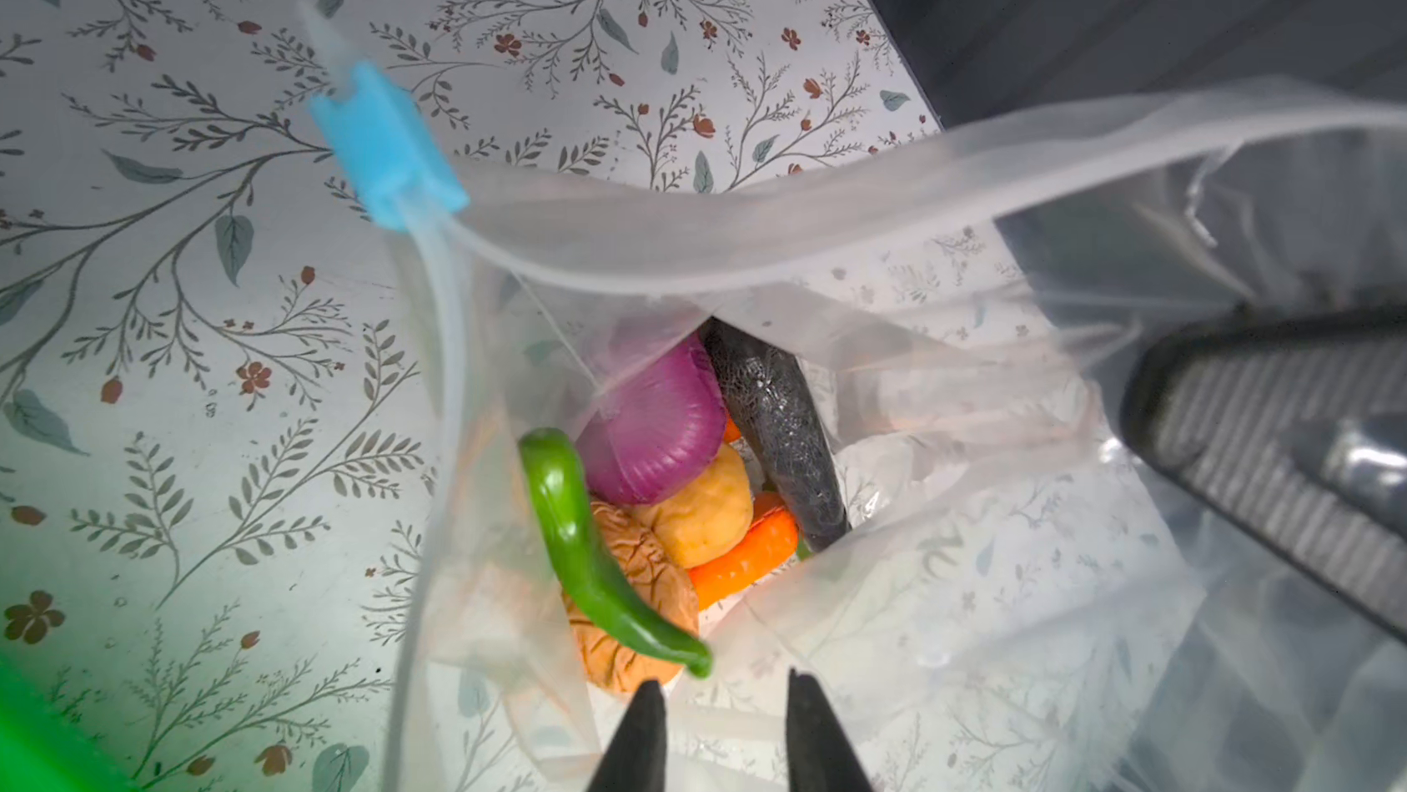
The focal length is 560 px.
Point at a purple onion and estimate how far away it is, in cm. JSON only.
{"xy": [654, 434], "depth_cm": 21.9}
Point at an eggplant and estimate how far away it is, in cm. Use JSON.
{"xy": [760, 375], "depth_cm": 26.1}
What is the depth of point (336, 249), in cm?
28.0
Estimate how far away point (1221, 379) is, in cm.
6.9
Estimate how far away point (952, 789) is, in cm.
36.1
